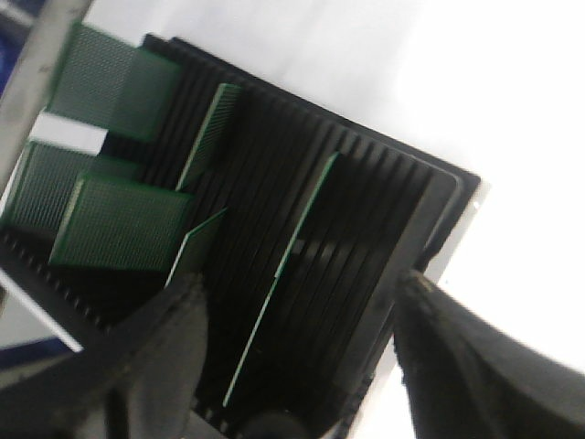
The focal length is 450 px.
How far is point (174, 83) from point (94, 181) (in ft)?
0.316

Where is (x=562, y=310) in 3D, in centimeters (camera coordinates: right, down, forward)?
(14.5, 6.0, 24.3)

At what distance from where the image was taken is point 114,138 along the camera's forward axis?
34.3 cm

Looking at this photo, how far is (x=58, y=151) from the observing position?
0.984 ft

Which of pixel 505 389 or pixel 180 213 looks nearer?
pixel 505 389

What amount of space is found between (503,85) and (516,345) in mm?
225

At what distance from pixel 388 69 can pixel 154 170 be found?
7.05 inches

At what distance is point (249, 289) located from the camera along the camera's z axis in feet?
0.961

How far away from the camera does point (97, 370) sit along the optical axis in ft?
0.243

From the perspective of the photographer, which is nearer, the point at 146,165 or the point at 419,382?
the point at 419,382

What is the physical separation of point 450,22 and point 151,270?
0.848 ft

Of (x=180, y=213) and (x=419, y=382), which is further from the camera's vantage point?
(x=180, y=213)

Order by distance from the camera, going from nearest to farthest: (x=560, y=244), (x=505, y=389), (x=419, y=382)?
(x=505, y=389) → (x=419, y=382) → (x=560, y=244)

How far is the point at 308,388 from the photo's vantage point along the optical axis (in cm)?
26.9

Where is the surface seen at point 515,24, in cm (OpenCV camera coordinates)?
(13.2, -10.4, 26.9)

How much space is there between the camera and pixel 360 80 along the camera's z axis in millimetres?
303

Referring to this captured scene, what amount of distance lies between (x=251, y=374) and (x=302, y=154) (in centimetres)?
13.4

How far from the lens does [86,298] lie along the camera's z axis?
0.858ft

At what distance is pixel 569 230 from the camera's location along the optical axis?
246mm

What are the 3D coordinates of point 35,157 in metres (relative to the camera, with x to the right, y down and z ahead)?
(-0.168, -0.027, 0.294)

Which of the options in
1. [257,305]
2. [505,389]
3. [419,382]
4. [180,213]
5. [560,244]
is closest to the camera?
[505,389]

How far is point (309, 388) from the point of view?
0.883ft

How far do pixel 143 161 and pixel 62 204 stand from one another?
6.1cm
